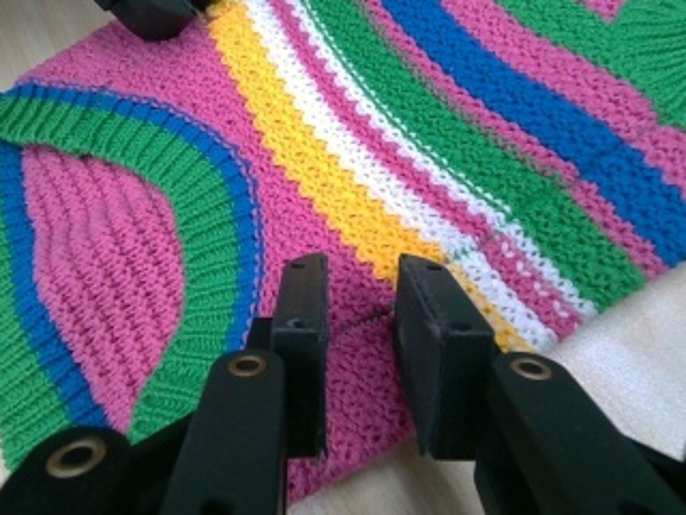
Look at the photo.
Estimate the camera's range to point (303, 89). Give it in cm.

~13.8 centimetres

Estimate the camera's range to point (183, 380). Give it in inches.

~3.7 inches

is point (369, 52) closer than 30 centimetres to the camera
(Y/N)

Y

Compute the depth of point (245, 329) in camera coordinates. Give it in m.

~0.094 metres

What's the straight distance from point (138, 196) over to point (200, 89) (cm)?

~3.8 centimetres

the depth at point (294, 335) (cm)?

~6.9 centimetres

